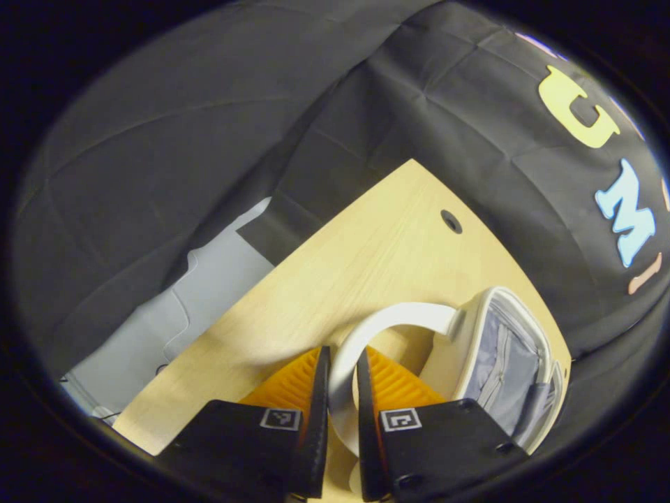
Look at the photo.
[request] Tell me how far into the scene point (x=405, y=307) sits, measured from the camera.
[reply] Somewhere near 162 mm.
[request] How much distance separates the camera from point (x=430, y=187)?
[reply] Depth: 463 mm.
[request] does the camera sit more than 2000 mm from point (x=243, y=196)
Return a boolean.
[reply] False
[request] nearer the camera? point (x=462, y=113) or point (x=340, y=249)
[reply] It's point (x=340, y=249).
